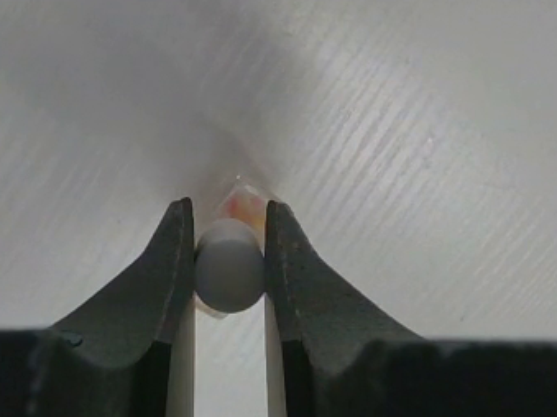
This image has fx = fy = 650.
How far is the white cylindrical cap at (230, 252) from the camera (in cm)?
12.6
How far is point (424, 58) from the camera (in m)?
0.193
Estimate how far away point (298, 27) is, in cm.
18.9
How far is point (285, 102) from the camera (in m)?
0.194
